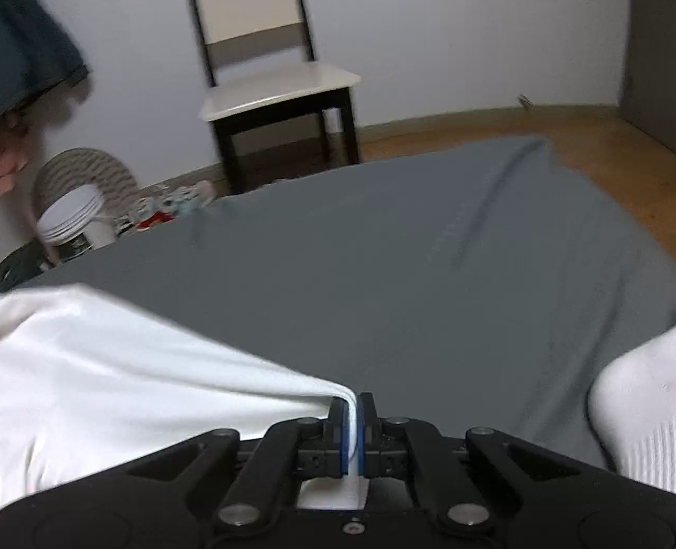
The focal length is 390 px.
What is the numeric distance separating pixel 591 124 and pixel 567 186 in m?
1.91

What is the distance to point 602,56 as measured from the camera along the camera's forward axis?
150.5 cm

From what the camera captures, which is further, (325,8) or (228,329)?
(325,8)

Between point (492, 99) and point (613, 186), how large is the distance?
0.67 meters

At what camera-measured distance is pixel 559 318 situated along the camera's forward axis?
0.22 meters

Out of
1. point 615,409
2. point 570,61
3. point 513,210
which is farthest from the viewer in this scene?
point 570,61

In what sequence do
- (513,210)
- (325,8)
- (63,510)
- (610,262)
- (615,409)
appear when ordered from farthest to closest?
(325,8), (513,210), (610,262), (615,409), (63,510)

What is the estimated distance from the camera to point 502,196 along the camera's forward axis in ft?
1.05

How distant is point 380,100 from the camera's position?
1.48 meters

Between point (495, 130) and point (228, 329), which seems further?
point (495, 130)

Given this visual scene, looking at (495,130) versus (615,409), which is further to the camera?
(495,130)

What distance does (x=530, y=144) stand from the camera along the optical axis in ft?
1.27

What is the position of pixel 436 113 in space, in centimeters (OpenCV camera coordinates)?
(41.7, -70.4, 156.2)

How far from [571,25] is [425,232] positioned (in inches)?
76.16

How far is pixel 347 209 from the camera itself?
0.34m

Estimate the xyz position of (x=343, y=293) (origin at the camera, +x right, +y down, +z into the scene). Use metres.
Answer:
(0.004, 0.013, 0.266)

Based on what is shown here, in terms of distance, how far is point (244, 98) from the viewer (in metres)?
0.94

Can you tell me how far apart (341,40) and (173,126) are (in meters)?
0.70

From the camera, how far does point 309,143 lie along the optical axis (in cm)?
149.8

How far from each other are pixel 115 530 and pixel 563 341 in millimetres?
238

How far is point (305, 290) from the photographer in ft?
0.90

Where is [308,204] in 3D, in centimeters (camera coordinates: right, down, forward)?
(-2.7, -6.3, 35.0)

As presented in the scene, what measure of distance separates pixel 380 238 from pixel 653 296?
21.8 centimetres
